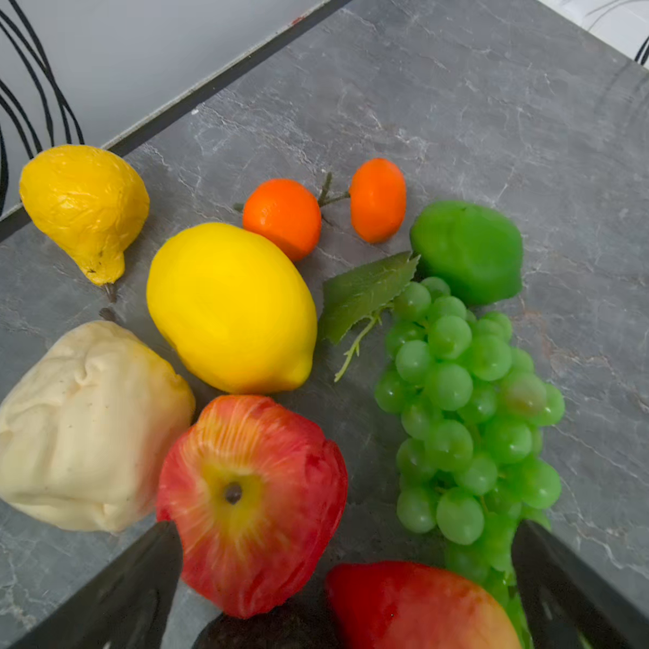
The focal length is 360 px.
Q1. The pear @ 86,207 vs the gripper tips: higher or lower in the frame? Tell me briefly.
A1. In the frame, the pear @ 86,207 appears higher than the gripper tips.

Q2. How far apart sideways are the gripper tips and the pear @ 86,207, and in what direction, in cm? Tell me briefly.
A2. Measured left/right from the fingertips, the pear @ 86,207 sits 12.4cm left.

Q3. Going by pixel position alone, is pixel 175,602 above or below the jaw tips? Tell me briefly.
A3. In the camera image, pixel 175,602 is below the jaw tips.

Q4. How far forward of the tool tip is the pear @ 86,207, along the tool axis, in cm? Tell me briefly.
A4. Along the gripper's pointing direction, the pear @ 86,207 lies ahead of the fingertips by 12.1cm.

